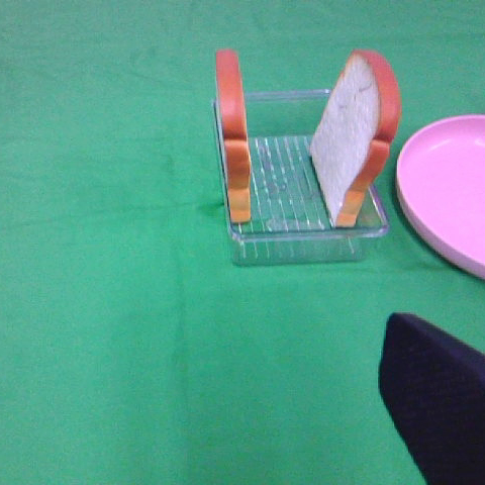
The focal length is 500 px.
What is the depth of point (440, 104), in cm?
59.3
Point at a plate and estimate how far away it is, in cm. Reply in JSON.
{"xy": [452, 164], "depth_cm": 51.8}
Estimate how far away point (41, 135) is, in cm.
57.3
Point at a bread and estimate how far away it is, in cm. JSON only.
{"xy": [358, 126], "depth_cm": 42.8}
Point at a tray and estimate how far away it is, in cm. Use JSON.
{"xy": [263, 236], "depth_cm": 42.1}
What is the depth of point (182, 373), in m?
0.390
